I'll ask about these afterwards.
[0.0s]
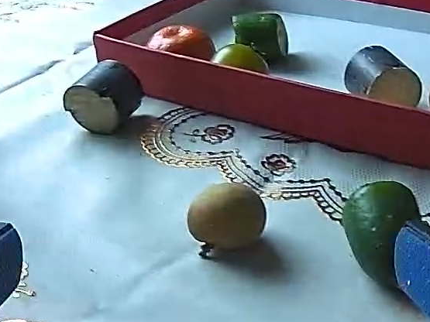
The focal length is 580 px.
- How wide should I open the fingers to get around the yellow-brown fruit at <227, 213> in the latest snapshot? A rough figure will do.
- 3 centimetres
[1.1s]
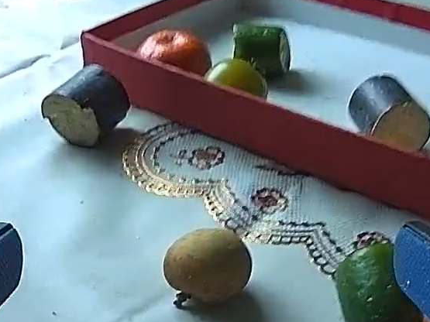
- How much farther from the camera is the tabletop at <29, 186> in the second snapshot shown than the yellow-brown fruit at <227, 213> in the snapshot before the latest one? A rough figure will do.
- 4 centimetres
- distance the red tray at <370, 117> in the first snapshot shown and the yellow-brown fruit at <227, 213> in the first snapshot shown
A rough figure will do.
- 10 centimetres
